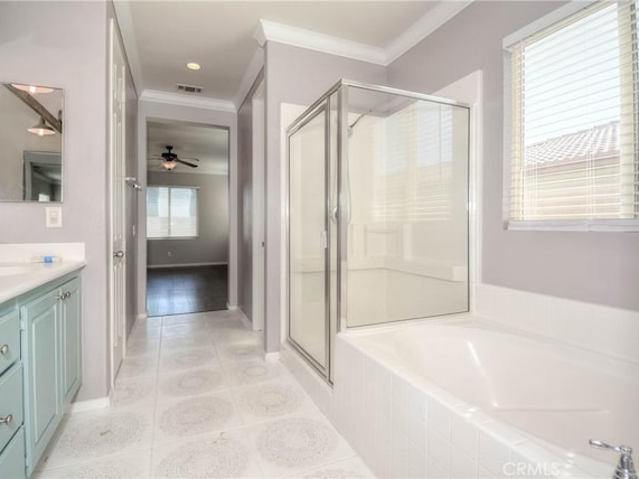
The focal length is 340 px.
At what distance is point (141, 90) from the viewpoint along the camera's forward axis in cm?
374

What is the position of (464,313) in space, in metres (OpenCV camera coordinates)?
(0.91, 0.46, 2.13)

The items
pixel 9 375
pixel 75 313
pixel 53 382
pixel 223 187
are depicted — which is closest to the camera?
pixel 9 375

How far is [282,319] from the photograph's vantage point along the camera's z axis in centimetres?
276

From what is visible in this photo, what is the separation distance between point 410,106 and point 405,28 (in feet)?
2.40

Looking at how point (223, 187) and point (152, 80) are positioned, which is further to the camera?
point (223, 187)

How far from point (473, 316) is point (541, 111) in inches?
47.2

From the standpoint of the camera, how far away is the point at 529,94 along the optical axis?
6.01 ft

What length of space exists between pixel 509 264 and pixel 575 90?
92 cm

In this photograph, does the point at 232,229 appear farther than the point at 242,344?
Yes

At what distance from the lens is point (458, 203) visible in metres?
2.23

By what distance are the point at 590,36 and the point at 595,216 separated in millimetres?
827

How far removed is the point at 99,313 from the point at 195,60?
2.36 m

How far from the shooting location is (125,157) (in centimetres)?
279

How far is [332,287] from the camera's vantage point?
206 cm

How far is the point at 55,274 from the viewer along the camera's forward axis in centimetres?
148

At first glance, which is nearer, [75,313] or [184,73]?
[75,313]

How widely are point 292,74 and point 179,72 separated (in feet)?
4.41

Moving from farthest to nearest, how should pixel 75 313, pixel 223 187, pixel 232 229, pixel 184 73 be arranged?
pixel 223 187
pixel 232 229
pixel 184 73
pixel 75 313

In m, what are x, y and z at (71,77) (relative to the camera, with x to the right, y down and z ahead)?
(-1.39, -0.91, 1.92)

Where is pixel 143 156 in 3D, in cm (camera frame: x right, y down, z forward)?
(-202, -96, 394)

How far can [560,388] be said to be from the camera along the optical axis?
1.49 meters

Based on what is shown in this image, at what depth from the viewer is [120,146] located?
2.52 metres
